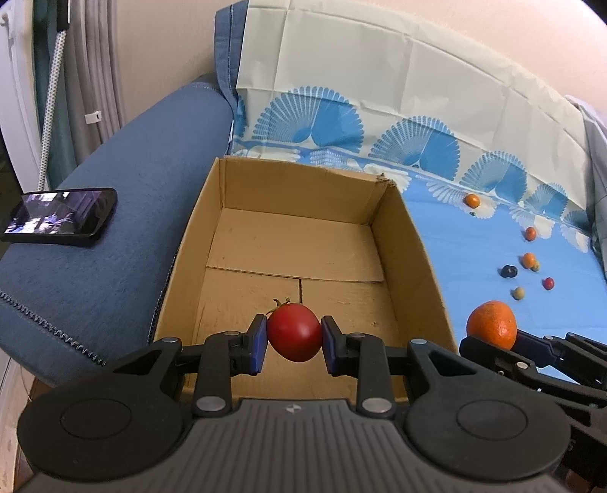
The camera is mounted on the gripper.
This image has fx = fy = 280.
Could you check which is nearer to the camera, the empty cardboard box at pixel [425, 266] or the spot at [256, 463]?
the spot at [256, 463]
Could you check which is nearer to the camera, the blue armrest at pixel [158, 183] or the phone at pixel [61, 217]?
the phone
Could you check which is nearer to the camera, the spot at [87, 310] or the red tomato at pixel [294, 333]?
the red tomato at pixel [294, 333]
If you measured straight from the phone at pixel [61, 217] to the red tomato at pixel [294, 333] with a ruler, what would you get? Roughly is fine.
27cm
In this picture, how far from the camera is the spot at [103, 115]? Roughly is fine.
68cm
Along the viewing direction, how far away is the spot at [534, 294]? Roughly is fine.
47cm
